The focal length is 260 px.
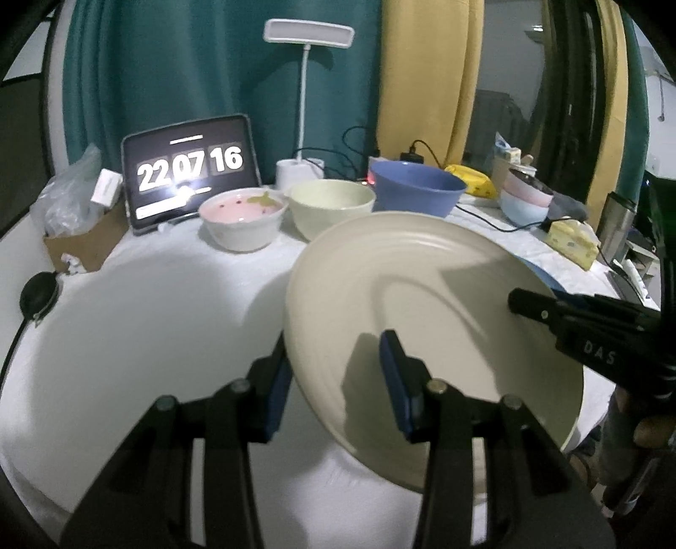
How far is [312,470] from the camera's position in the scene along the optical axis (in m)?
0.131

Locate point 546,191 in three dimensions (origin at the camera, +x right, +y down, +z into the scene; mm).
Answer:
(451, -175, 404)

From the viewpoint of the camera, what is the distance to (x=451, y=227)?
0.192 m

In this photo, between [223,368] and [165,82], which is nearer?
[223,368]

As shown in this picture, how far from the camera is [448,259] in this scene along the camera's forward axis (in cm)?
18.4

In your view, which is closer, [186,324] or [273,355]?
[273,355]

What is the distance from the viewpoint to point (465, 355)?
0.434 feet

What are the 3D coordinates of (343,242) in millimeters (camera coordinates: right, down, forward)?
(4, -19, 164)

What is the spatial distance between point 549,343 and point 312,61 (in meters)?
0.536

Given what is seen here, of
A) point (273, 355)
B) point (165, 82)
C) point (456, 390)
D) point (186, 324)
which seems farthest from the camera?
point (165, 82)

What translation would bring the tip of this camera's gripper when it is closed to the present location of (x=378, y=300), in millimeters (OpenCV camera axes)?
(25, -18, 21)

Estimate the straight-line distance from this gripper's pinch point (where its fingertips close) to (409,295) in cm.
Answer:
5.8

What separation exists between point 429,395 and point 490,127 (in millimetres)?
1454

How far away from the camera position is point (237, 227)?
10.90 inches

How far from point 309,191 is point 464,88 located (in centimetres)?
44.0

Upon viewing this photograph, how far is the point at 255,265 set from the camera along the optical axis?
0.998 feet

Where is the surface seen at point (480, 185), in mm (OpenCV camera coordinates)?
(330, -202, 509)

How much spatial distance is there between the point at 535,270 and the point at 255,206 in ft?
1.343

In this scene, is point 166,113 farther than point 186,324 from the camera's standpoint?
Yes

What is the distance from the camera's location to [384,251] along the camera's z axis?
178 mm

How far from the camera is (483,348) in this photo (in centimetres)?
13.6

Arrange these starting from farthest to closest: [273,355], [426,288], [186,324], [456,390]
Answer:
[186,324] → [426,288] → [273,355] → [456,390]

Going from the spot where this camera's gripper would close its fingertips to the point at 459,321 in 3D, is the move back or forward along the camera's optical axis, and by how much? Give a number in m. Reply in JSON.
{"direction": "forward", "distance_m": 0.020}

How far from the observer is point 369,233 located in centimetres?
17.8

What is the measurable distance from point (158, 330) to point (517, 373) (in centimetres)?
30.0

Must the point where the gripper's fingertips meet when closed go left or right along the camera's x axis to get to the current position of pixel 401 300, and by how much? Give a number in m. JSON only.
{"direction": "right", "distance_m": 0.040}

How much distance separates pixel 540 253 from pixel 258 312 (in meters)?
0.479
